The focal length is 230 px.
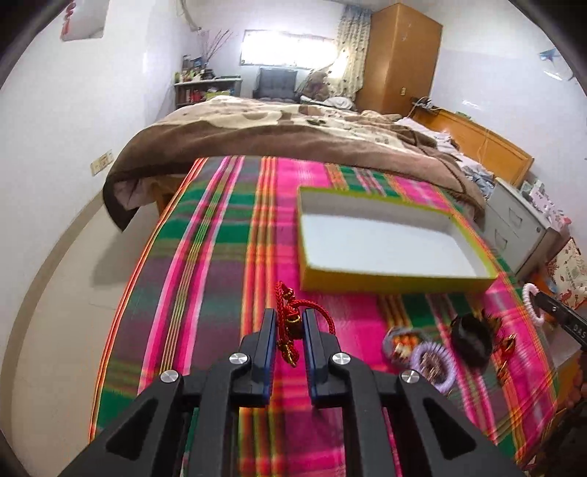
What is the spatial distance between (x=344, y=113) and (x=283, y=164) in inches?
48.41

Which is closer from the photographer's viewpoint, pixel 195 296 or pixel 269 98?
pixel 195 296

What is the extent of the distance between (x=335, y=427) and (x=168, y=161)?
30.20 inches

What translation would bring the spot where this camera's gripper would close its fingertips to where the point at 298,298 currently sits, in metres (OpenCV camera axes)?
(0.007, 0.002, 0.070)

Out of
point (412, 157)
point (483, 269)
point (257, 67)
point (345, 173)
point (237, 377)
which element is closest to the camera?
point (237, 377)

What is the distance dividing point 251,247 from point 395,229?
206 mm

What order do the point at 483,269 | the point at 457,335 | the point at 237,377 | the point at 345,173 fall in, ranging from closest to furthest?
the point at 237,377
the point at 457,335
the point at 483,269
the point at 345,173

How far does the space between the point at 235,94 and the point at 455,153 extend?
2.319 m

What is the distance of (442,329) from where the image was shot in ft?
0.619

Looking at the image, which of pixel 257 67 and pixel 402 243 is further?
pixel 257 67

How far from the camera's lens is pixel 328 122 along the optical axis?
1.008 meters

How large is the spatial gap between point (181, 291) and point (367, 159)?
78.4 centimetres

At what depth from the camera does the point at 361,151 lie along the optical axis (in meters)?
0.778

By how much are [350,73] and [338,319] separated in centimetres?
303.9

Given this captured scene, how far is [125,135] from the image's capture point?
3.965 feet

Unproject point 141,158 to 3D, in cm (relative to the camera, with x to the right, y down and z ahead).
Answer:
(-49.8, -32.7, 57.7)

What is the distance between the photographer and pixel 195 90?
6.240ft

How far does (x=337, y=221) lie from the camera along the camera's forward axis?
293 millimetres

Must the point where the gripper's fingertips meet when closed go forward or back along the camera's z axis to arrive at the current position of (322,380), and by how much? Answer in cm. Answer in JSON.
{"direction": "back", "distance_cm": 6.2}

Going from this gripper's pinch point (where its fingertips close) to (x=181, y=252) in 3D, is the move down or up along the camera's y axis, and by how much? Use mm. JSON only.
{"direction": "up", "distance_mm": 39}

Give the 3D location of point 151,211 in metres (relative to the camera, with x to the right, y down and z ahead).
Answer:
(-0.781, -0.250, 1.072)

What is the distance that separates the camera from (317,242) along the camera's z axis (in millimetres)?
257

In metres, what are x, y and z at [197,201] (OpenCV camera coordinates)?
(-0.128, -0.075, 0.284)

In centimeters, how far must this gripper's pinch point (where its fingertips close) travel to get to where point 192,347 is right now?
8.6

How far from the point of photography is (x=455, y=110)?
1.309 meters

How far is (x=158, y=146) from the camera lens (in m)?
0.585

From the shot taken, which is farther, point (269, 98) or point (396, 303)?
point (269, 98)
